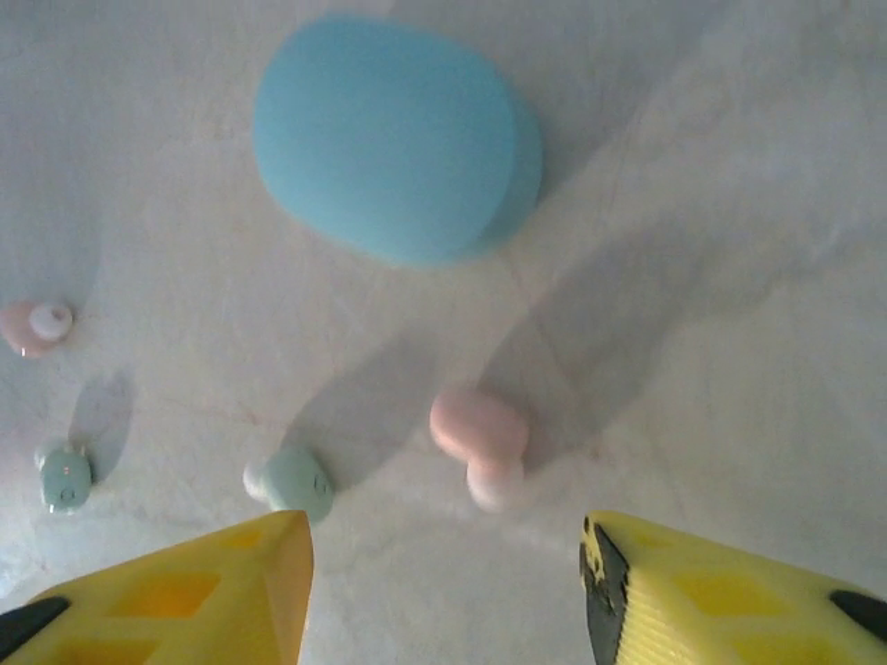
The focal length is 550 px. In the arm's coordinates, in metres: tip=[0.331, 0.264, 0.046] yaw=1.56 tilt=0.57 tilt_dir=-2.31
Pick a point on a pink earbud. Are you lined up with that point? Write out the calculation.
Pink earbud: pixel (476, 428)
Spot straight below the gripper: (506, 479)
Gap right in the picture ≈ -0.007 m
Gap up in the picture ≈ 0.011 m
Picture right, in the arm's axes = (cos(yaw), sin(yaw)) = (cos(1.56), sin(1.56)) = (0.011, 1.000)
Picture up, in the arm's axes = (-sin(yaw), cos(yaw)) = (-1.000, 0.011)
Move = gap right × picture right + gap up × picture up = -0.007 × (0.011, 1.000) + 0.011 × (-1.000, 0.011) = (-0.011, -0.007) m
Target = tip + move = (0.331, 0.264) + (-0.011, -0.007) = (0.320, 0.257) m
Length of the move = √((-0.011)² + (-0.007)²) = 0.013 m
Lined up (within 0.02 m)? 0.013 < 0.02, so yes
